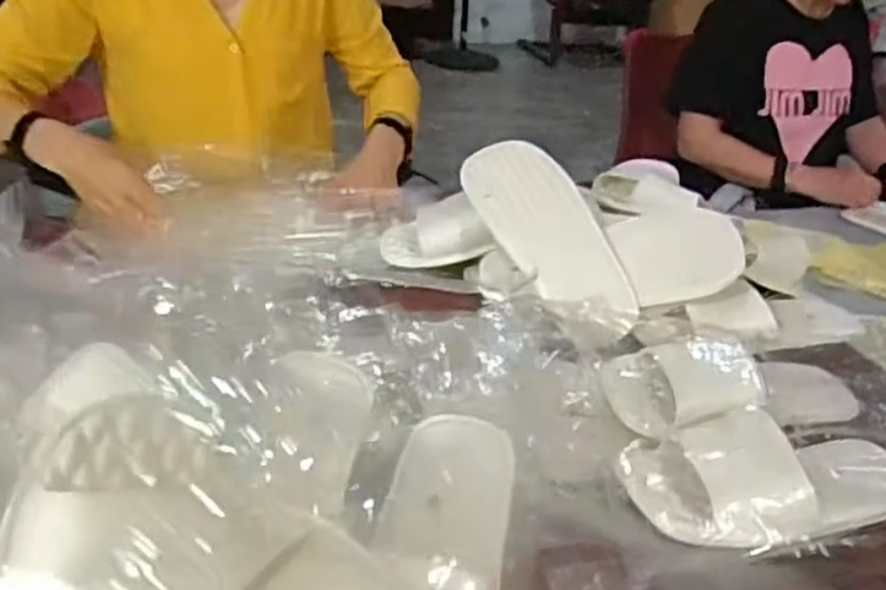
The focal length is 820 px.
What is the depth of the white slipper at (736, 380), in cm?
73.2
